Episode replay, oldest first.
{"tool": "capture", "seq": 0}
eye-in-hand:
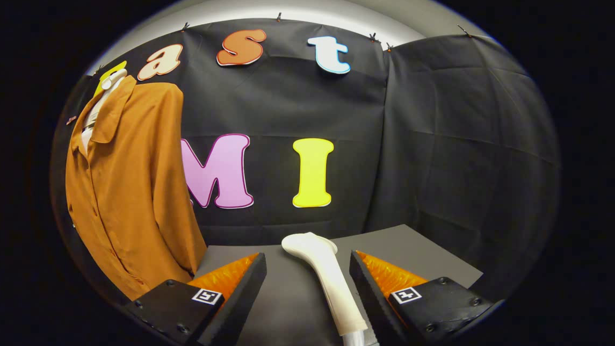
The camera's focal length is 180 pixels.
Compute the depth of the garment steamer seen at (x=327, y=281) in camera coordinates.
187 millimetres
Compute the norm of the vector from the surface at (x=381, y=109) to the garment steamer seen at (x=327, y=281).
837 millimetres
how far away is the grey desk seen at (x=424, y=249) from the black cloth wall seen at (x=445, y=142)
520 millimetres
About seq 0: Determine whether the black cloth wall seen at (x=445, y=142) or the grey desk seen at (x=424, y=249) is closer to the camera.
The grey desk
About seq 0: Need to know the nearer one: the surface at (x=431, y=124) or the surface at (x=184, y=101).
The surface at (x=184, y=101)
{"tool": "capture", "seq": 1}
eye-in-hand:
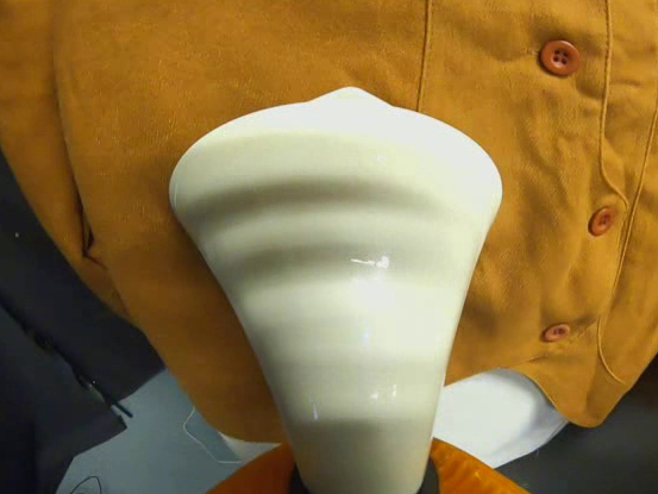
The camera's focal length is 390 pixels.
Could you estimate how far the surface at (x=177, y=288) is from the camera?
145 millimetres
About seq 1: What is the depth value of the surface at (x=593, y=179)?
133 millimetres
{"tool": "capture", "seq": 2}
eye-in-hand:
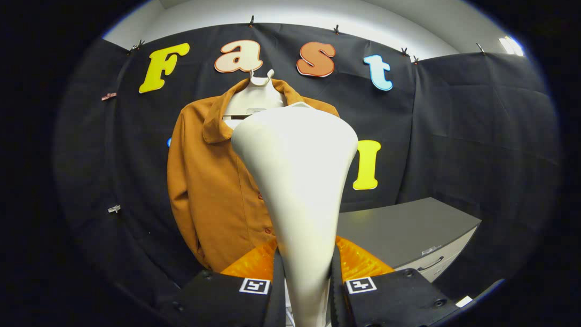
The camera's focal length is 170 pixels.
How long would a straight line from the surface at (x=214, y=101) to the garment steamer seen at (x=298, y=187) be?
361 millimetres
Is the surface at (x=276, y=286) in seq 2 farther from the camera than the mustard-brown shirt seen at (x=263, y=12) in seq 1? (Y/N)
N
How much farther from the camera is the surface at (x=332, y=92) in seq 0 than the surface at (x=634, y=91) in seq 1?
562 millimetres
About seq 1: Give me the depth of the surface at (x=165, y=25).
104 millimetres
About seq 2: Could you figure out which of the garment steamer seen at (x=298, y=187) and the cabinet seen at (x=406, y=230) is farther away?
The cabinet
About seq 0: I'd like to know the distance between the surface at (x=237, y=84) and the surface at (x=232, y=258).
649 millimetres
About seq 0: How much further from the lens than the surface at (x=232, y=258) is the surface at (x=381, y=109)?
478 millimetres
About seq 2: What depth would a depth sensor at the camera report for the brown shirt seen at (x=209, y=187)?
341 millimetres
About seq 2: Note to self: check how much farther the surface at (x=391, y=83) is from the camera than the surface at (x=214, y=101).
474 millimetres
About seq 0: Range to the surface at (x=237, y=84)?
555 millimetres
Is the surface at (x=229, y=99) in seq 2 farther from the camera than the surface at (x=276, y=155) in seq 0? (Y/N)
N
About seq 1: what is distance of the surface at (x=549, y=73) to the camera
112 millimetres
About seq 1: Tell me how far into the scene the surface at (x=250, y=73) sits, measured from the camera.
117 millimetres
